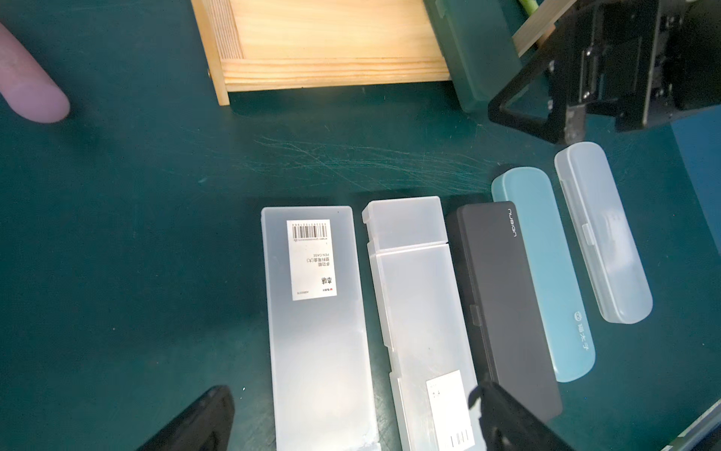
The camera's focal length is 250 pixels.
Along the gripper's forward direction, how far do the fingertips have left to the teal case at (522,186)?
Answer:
About 20.5 cm.
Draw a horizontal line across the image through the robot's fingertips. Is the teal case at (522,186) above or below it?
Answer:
Above.
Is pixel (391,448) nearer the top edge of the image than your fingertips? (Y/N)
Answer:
N.
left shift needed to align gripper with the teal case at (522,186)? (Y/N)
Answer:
N.
